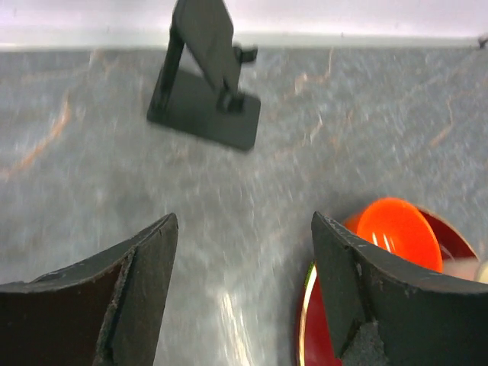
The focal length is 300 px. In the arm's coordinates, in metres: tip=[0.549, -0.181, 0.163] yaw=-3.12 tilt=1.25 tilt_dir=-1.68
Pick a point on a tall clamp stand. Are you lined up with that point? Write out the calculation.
Tall clamp stand: pixel (206, 107)
Where the gripper would land if it went straight down: (191, 253)
Error right in the picture ≈ 0.003 m
Error up in the picture ≈ 0.150 m
Picture right, in the arm's axes = (cos(yaw), sin(yaw)) = (cos(-3.12), sin(-3.12)) = (-1.000, -0.022)
Picture up, in the arm's axes = (-sin(yaw), cos(yaw)) = (0.022, -1.000)
Move = error right × picture right + error up × picture up = 0.003 × (-1.000, -0.022) + 0.150 × (0.022, -1.000) = (0.000, -0.150) m
Goal = tip + move = (0.549, -0.181) + (0.000, -0.150) = (0.549, -0.331) m
Length of the move = √(0.000² + (-0.150)²) = 0.150 m
Lined up (within 0.02 m)? 0.150 ≥ 0.02, so no
